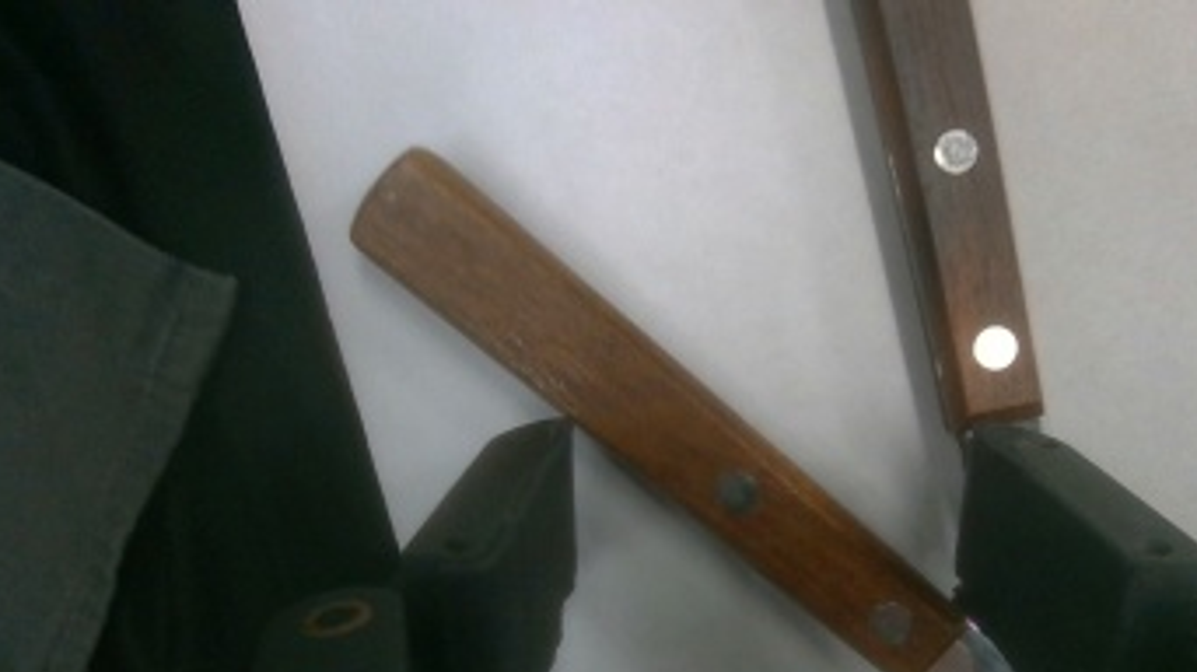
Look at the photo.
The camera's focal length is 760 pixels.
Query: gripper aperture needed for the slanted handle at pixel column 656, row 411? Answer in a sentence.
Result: The slanted handle at pixel column 656, row 411 measures 0.6 inches across.
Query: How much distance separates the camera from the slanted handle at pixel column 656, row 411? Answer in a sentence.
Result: The slanted handle at pixel column 656, row 411 lies at roughly 4.1 inches from the camera.
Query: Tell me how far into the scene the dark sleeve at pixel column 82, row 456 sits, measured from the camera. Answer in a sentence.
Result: The depth of the dark sleeve at pixel column 82, row 456 is 6.2 inches.
